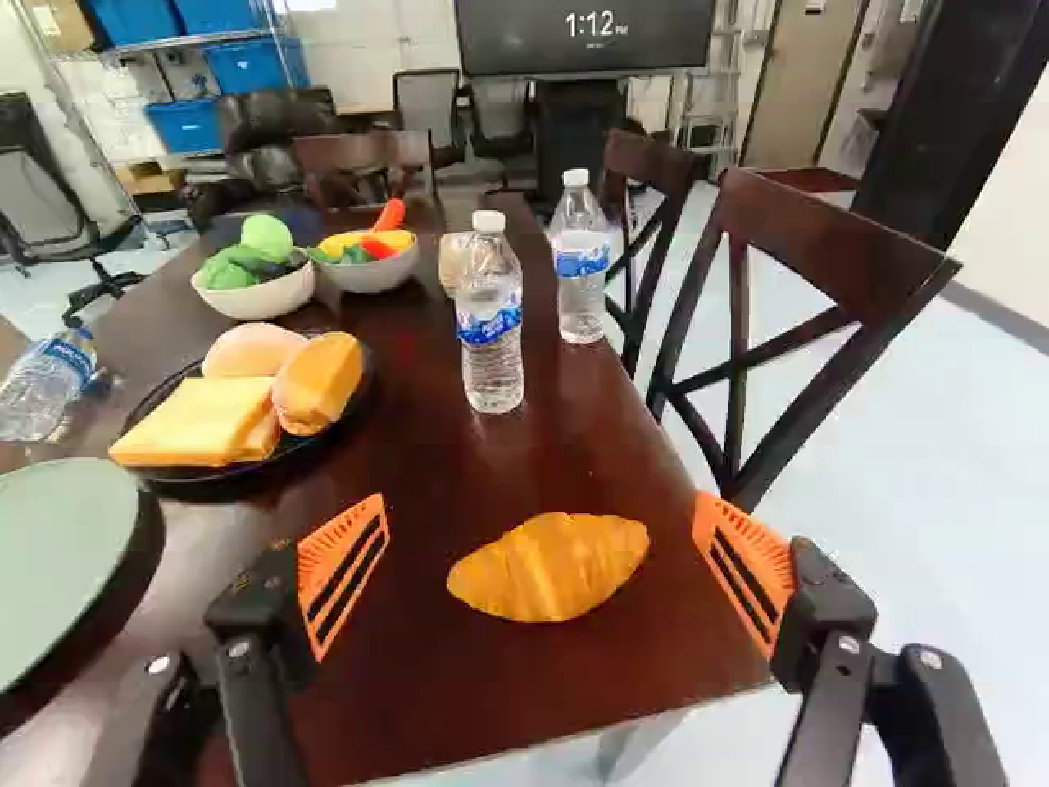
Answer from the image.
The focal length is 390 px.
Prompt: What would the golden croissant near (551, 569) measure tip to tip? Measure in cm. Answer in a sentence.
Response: The longest measurement of the golden croissant near (551, 569) is around 13.0 cm.

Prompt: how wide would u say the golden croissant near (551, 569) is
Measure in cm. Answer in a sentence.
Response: Edge to edge, the golden croissant near (551, 569) spans 6.8 cm.

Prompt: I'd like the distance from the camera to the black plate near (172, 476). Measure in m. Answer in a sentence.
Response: The range from the camera to the black plate near (172, 476) is 0.353 m.

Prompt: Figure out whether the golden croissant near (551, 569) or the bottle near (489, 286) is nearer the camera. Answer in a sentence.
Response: When the bottle near (489, 286) and the golden croissant near (551, 569) are compared by distance to the camera, the closer is the golden croissant.

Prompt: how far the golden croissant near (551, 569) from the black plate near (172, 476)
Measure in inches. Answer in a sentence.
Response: Going straight from the golden croissant near (551, 569) to the black plate near (172, 476) covers 14.2 in.

